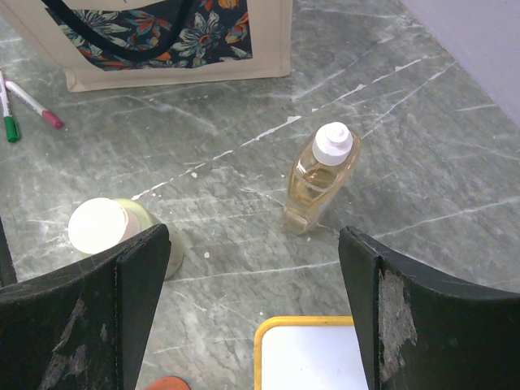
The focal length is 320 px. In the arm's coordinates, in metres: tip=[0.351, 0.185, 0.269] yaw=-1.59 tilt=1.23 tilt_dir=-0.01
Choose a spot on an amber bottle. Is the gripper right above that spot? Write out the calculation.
Amber bottle: at (321, 175)
Where the gripper would land: (265, 279)
Gap right in the picture ≈ 0.049 m
Gap up in the picture ≈ 0.073 m
Picture right, in the arm's axes = (cos(yaw), sin(yaw)) = (cos(-1.59), sin(-1.59)) = (-0.019, -1.000)
Picture up, in the arm's axes = (-sin(yaw), cos(yaw)) = (1.000, -0.019)
Move = gap right × picture right + gap up × picture up = 0.049 × (-0.019, -1.000) + 0.073 × (1.000, -0.019) = (0.072, -0.050) m
New position = tip + move = (0.351, 0.185) + (0.072, -0.050) = (0.423, 0.135) m
Length of the move = √(0.072² + (-0.050)²) = 0.088 m
Lined up (within 0.02 m)? 0.088 ≥ 0.02, so no
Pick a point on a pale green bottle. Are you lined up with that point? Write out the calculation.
Pale green bottle: at (106, 231)
Where the gripper would land: (265, 279)
Gap right in the picture ≈ -0.127 m
Gap up in the picture ≈ 0.022 m
Picture right, in the arm's axes = (cos(yaw), sin(yaw)) = (cos(-1.59), sin(-1.59)) = (-0.019, -1.000)
Picture up, in the arm's axes = (-sin(yaw), cos(yaw)) = (1.000, -0.019)
Move = gap right × picture right + gap up × picture up = -0.127 × (-0.019, -1.000) + 0.022 × (1.000, -0.019) = (0.024, 0.127) m
New position = tip + move = (0.351, 0.185) + (0.024, 0.127) = (0.375, 0.312) m
Length of the move = √(0.024² + 0.127²) = 0.129 m
Lined up (within 0.02 m)? 0.129 ≥ 0.02, so no
